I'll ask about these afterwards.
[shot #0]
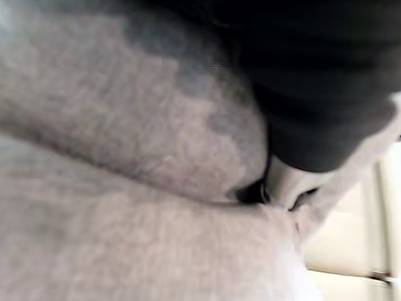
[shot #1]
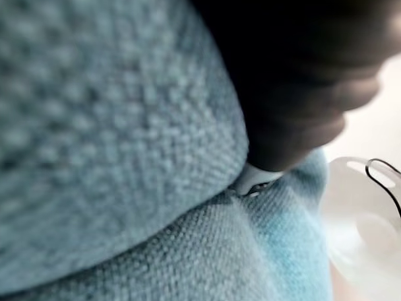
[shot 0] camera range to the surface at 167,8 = 65 mm
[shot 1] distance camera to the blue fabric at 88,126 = 44 mm
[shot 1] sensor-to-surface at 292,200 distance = 98 mm
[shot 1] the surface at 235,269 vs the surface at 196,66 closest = The surface at 196,66
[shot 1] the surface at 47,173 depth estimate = 41 mm
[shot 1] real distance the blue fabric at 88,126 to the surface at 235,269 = 68 mm
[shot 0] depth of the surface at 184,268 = 65 mm
